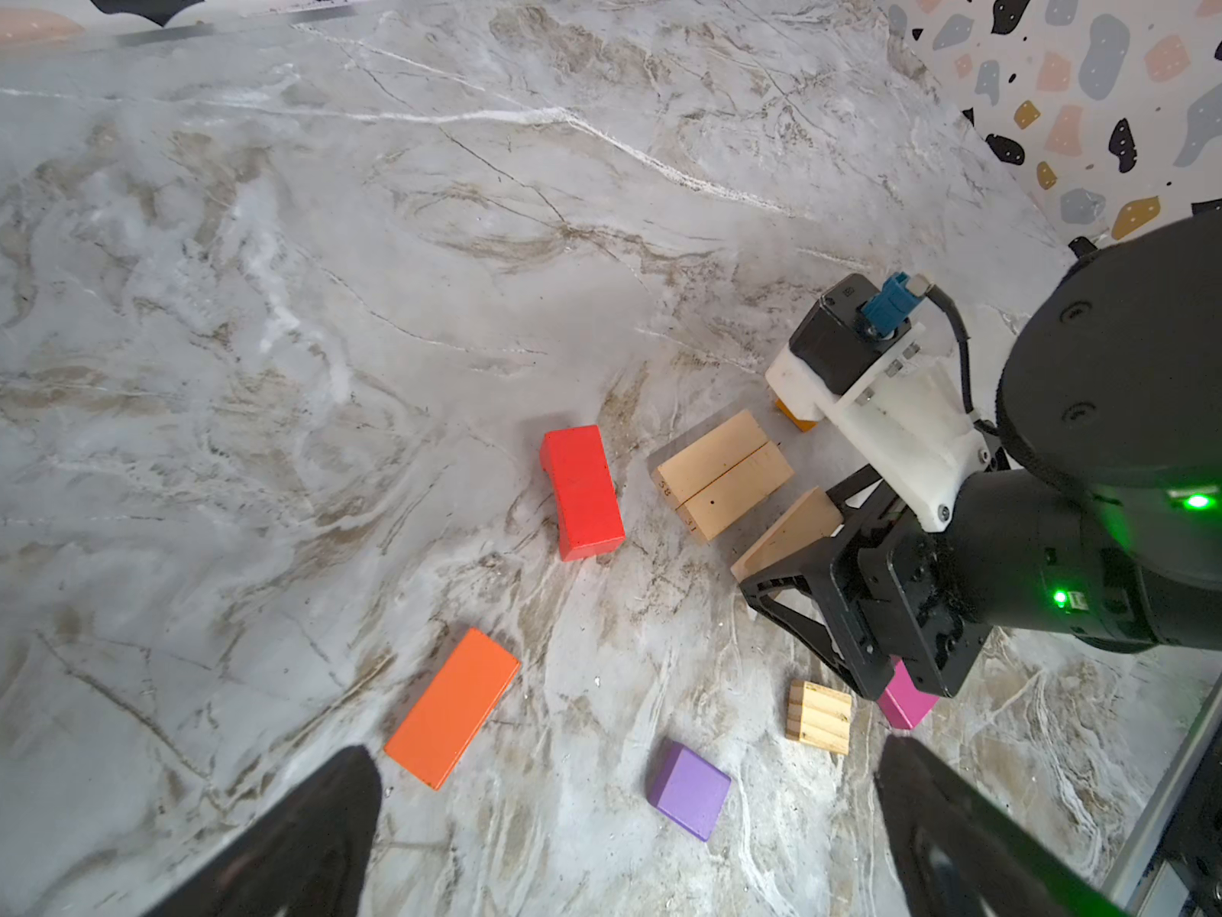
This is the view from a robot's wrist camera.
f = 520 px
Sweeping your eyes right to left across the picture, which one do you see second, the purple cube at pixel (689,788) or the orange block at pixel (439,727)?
The orange block.
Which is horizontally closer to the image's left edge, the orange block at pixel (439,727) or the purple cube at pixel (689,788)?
The orange block.
